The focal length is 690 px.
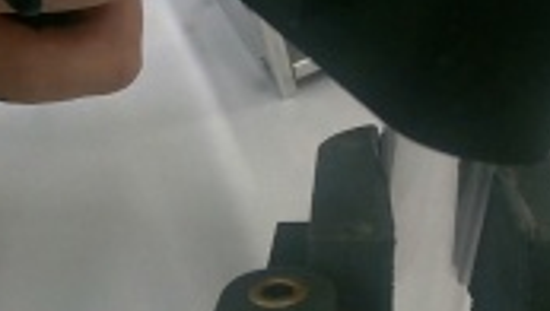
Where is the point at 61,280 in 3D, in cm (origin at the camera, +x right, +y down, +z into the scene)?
(-6.7, 4.0, 23.0)

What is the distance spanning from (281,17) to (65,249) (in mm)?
189

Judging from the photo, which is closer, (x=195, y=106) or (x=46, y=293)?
(x=46, y=293)

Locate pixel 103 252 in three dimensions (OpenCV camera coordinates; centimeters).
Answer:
(-5.5, 3.2, 23.5)

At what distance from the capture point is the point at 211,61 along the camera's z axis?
0.296 metres

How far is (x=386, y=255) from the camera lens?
0.077 metres

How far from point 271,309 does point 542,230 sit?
0.102 ft

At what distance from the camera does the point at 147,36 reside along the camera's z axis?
1.047ft

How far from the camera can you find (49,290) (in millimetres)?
228

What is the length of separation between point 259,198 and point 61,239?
0.067 meters

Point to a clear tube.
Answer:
(427, 290)

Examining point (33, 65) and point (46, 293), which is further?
point (46, 293)

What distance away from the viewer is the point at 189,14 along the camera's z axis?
325 mm

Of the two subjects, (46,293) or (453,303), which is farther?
(46,293)

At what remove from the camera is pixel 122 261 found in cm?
23.0

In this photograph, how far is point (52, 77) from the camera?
5.96 inches

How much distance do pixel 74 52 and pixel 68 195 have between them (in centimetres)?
11.7

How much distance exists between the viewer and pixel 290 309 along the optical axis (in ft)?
0.231
